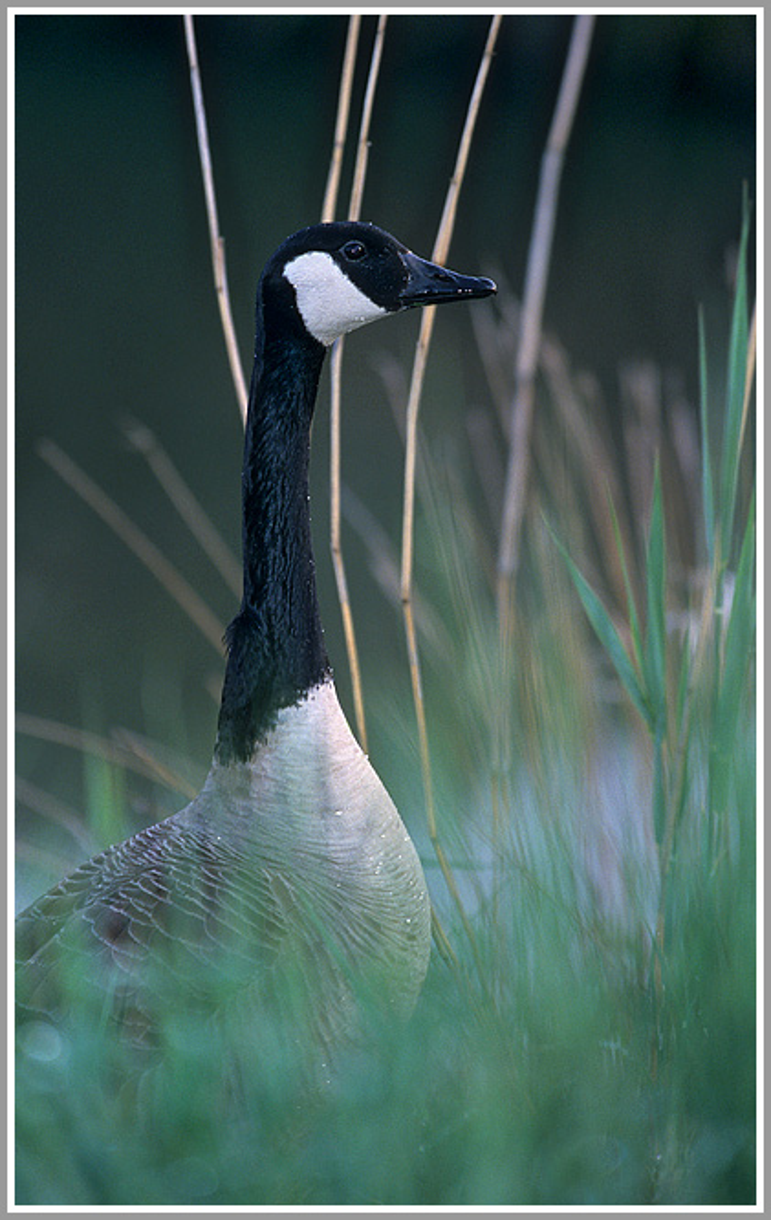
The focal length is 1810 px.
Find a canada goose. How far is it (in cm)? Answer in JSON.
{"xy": [281, 735], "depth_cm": 111.7}
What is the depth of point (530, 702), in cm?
111.3
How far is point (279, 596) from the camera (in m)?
1.144
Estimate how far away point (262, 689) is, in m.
1.128
